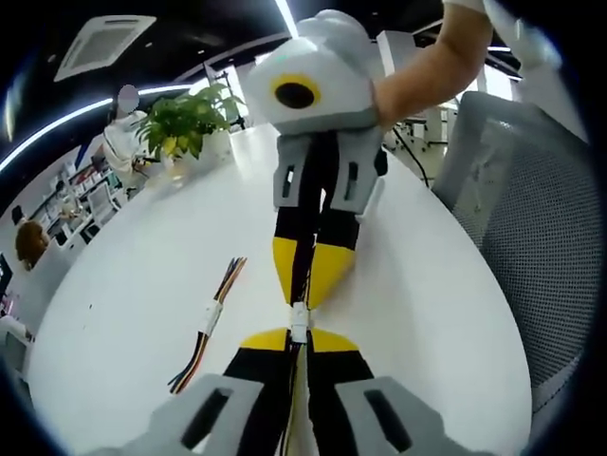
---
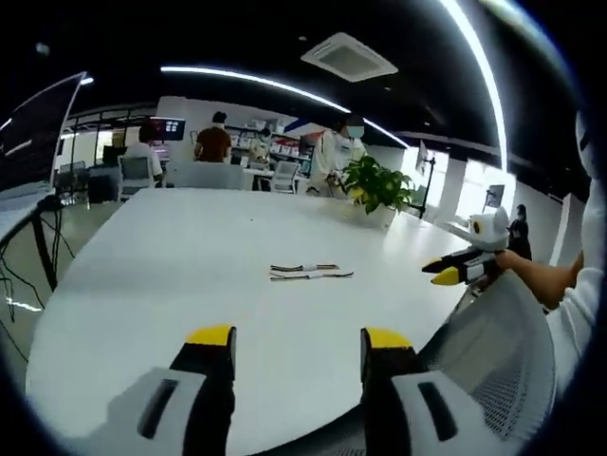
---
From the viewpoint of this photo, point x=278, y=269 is 40.2 cm away.
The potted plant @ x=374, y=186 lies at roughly 83.6 cm from the camera.
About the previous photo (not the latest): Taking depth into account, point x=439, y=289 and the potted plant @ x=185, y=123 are 69.8 cm apart.
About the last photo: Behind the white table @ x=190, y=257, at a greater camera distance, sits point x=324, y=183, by 133.2 cm.
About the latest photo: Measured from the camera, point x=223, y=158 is 238.2 cm away.
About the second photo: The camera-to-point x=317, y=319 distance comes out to 28.3 cm.
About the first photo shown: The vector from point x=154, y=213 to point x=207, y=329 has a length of 47.7 cm.
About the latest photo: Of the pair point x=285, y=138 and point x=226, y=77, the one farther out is point x=285, y=138.
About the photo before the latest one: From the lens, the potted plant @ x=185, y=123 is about 46.9 cm away.
